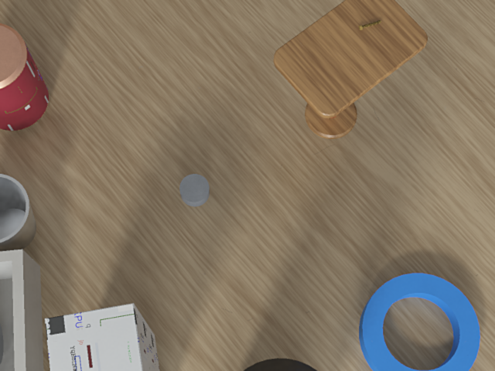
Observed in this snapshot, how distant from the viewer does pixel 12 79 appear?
0.78 metres

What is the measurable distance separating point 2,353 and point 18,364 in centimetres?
7.4

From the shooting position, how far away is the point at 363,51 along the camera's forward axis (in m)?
0.74

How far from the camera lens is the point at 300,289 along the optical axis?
2.731 feet

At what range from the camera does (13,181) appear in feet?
2.56

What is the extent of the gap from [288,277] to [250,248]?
0.05m

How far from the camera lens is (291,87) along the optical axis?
902mm

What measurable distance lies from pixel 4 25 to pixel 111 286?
0.915 feet

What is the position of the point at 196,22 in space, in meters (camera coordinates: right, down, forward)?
(-0.057, -0.184, 0.924)

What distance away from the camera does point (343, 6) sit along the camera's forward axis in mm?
753

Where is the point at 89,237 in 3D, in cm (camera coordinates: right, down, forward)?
(-16.4, 5.4, 84.4)

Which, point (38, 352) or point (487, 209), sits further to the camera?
point (487, 209)

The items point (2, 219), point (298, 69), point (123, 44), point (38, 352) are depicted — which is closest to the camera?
point (298, 69)

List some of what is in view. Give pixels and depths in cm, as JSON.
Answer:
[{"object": "cap", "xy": [194, 190], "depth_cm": 84.5}]

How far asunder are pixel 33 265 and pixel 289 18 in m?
0.39

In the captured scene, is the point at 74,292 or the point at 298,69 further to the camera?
the point at 74,292

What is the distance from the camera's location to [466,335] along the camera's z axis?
2.618 feet

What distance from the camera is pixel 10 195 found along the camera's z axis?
82.0cm
